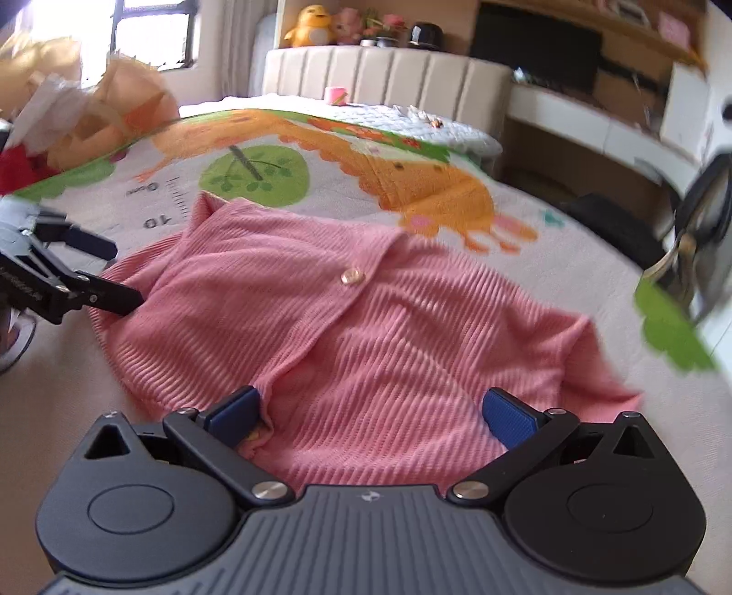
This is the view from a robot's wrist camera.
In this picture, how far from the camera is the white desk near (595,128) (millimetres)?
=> 1065mm
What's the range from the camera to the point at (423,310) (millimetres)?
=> 174mm
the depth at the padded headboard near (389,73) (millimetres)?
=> 1335mm
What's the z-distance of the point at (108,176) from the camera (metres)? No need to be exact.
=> 0.36m
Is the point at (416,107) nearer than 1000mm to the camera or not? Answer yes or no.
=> no
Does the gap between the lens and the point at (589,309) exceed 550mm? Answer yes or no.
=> no
